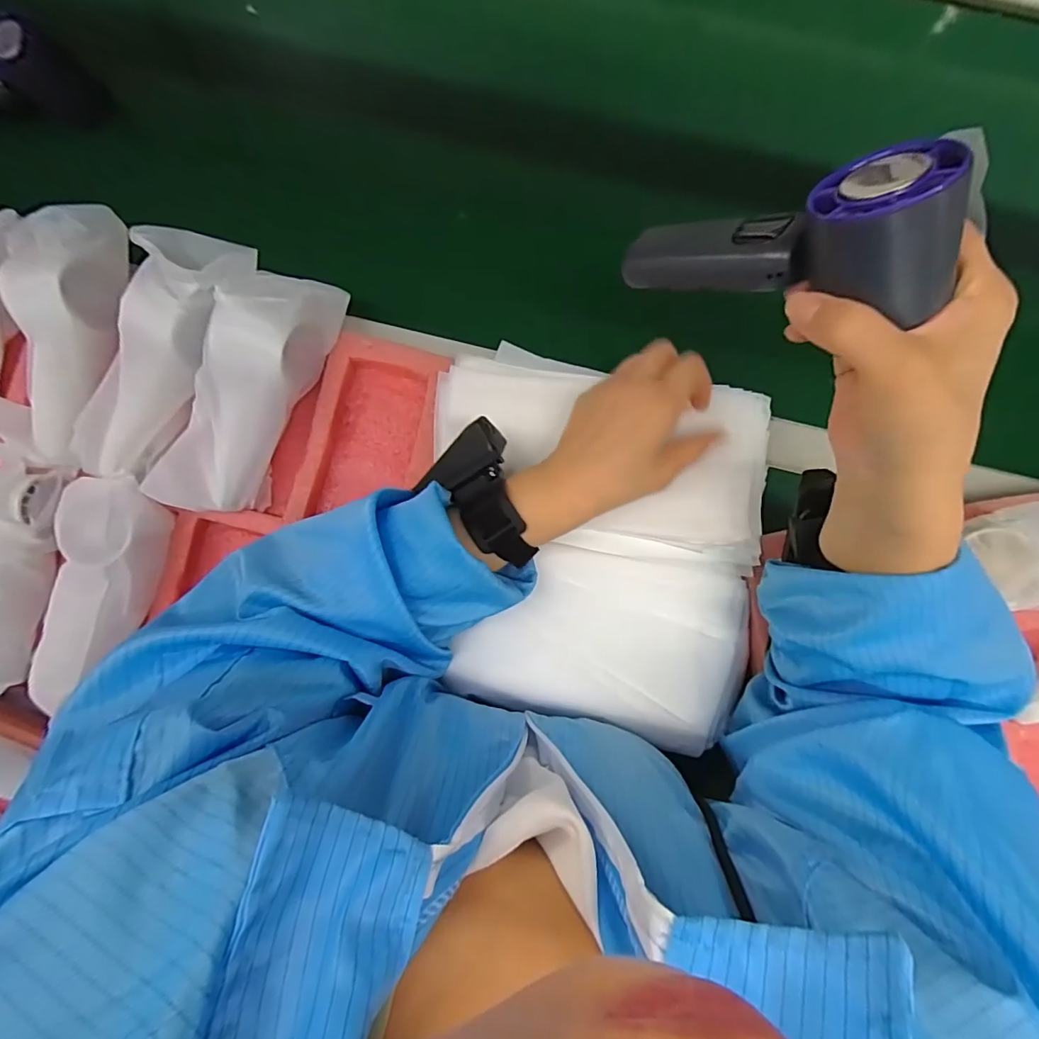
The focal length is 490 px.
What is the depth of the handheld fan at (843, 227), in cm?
23.1
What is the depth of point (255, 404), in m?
0.347
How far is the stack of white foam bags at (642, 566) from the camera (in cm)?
38.0
